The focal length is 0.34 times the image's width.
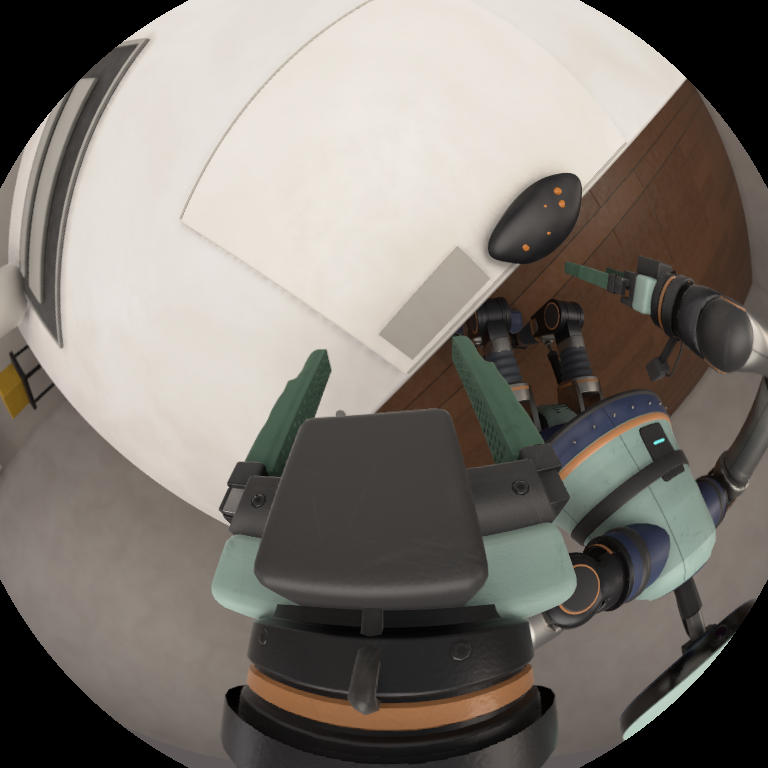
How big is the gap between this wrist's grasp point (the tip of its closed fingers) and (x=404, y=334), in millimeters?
215

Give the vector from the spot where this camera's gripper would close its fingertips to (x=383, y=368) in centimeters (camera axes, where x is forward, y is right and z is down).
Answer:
(25.5, -0.5, -0.5)

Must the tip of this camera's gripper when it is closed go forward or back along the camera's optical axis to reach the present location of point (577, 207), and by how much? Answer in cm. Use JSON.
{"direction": "forward", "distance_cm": 5.8}

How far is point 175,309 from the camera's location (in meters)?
0.358

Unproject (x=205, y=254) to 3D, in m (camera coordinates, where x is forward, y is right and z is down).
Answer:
(0.311, -0.286, -0.208)

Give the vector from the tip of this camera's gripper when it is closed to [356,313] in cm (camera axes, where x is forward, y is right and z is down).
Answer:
(19.3, -4.3, -8.1)

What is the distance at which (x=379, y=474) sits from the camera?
0.125 feet

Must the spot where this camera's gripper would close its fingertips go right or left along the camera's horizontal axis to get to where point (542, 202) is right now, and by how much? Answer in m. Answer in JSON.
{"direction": "right", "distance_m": 0.202}

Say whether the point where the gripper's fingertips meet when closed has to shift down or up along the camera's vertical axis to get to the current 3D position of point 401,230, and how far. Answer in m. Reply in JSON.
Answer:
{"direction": "up", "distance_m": 0.180}

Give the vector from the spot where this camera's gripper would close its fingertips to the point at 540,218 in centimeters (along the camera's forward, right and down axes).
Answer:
(7.7, 19.8, -19.3)

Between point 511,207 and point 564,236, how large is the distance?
0.277ft

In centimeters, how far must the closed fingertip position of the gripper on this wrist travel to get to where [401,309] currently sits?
20.5

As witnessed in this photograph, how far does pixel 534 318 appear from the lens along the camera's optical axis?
2.650 ft

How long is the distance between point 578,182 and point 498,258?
7.21 inches

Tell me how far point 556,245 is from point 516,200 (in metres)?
0.081

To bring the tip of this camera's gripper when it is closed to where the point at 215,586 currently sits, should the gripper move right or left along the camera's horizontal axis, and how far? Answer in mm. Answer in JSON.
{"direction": "left", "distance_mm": 42}

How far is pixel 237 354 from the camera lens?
1.344 feet

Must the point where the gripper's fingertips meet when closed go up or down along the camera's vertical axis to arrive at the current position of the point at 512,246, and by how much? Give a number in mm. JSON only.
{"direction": "up", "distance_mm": 157}

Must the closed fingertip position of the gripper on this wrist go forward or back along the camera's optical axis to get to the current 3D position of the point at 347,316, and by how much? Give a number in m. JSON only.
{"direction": "forward", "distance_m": 0.196}

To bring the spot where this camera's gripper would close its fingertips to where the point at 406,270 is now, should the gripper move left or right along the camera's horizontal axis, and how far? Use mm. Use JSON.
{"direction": "right", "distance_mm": 26}
